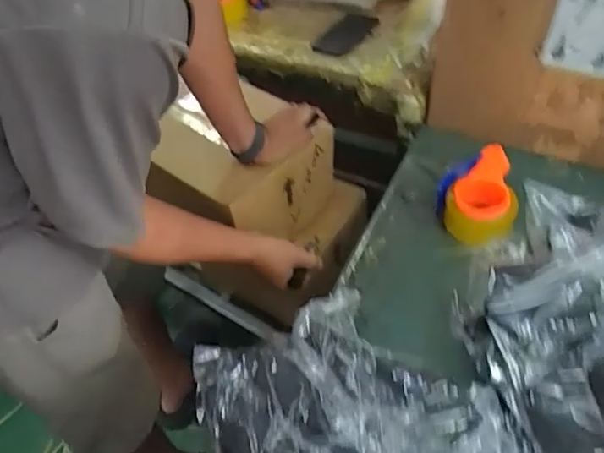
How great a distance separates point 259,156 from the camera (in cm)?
85.4

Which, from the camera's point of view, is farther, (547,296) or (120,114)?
(547,296)

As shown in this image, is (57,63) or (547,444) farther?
(547,444)

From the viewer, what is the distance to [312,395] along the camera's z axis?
2.028 feet

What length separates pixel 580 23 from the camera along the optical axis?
75.0 cm

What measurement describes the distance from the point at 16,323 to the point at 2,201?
0.141m

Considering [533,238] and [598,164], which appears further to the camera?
[598,164]

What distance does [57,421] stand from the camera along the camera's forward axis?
2.442 ft

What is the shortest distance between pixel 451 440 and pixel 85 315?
0.455 meters

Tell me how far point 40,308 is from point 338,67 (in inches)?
25.43

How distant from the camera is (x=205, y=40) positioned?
0.658m

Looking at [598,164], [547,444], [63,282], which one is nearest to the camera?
[547,444]

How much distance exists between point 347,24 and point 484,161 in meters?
0.416

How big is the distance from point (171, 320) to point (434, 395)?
918 millimetres

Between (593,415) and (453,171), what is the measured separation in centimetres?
41.8

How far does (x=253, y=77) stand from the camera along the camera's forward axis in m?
1.037

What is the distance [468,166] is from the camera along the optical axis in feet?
2.759

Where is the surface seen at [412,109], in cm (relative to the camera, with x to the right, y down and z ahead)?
(20.0, -21.2, 96.2)

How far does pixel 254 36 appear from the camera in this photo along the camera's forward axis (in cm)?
101.6

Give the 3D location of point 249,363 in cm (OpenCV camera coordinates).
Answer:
(-6.5, 16.8, 65.0)

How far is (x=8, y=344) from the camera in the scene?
2.000 feet

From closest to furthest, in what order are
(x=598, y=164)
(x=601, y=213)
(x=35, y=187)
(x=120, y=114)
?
1. (x=120, y=114)
2. (x=35, y=187)
3. (x=601, y=213)
4. (x=598, y=164)

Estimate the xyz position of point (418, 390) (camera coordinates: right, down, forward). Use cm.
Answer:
(13.1, 18.4, 59.8)
